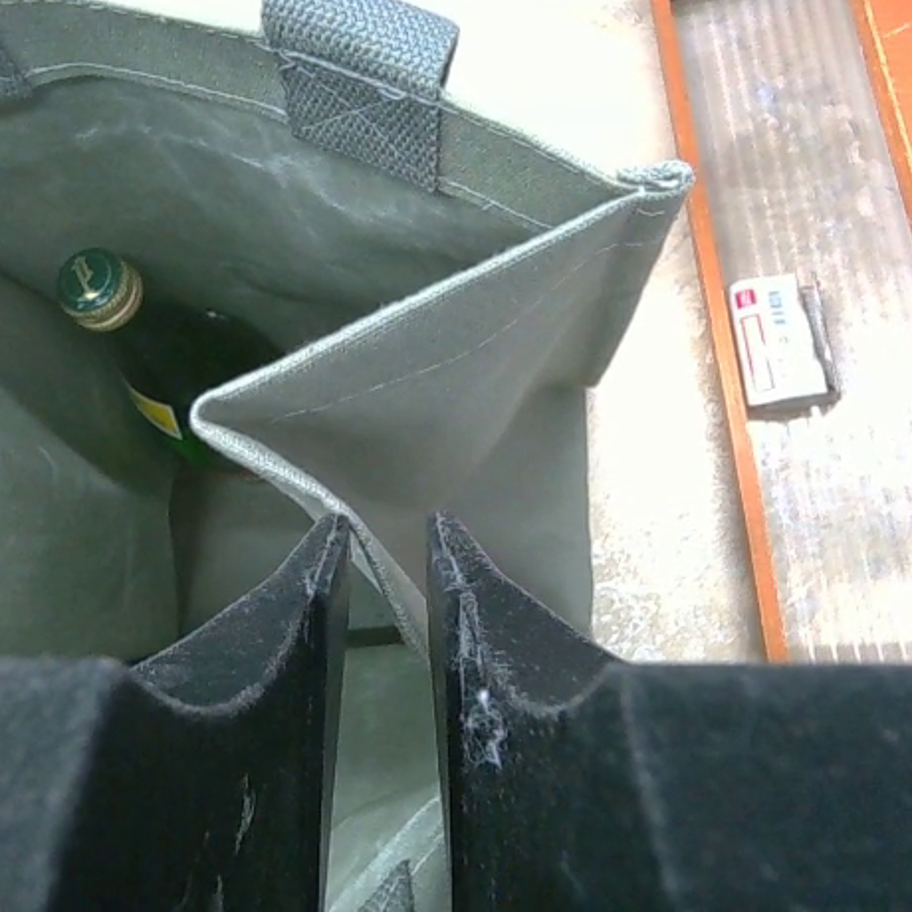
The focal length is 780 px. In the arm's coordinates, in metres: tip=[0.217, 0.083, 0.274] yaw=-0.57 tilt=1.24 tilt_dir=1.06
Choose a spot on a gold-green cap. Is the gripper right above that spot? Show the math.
Gold-green cap: at (104, 290)
Going straight down, the gripper lands at: (484, 649)
Error right in the picture ≈ -0.118 m
Error up in the picture ≈ 0.111 m
Picture right, in the arm's axes = (cos(yaw), sin(yaw)) = (cos(-0.57), sin(-0.57)) = (0.842, -0.540)
Picture up, in the arm's axes = (-sin(yaw), cos(yaw)) = (0.540, 0.842)
Move = error right × picture right + error up × picture up = -0.118 × (0.842, -0.540) + 0.111 × (0.540, 0.842) = (-0.039, 0.157) m
Target = tip + move = (0.217, 0.083) + (-0.039, 0.157) = (0.178, 0.240) m
Distance to move = √((-0.039)² + 0.157²) = 0.162 m
Lined up (within 0.02 m)? 0.162 ≥ 0.02, so no
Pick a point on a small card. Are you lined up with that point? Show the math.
Small card: at (778, 338)
Going straight down, the gripper lands at: (484, 649)
Error right in the picture ≈ 0.158 m
Error up in the picture ≈ 0.150 m
Picture right, in the arm's axes = (cos(yaw), sin(yaw)) = (cos(-0.57), sin(-0.57)) = (0.842, -0.540)
Picture up, in the arm's axes = (-sin(yaw), cos(yaw)) = (0.540, 0.842)
Move = error right × picture right + error up × picture up = 0.158 × (0.842, -0.540) + 0.150 × (0.540, 0.842) = (0.214, 0.041) m
Target = tip + move = (0.217, 0.083) + (0.214, 0.041) = (0.431, 0.124) m
Distance to move = √(0.214² + 0.041²) = 0.218 m
Lined up (within 0.02 m)? 0.218 ≥ 0.02, so no
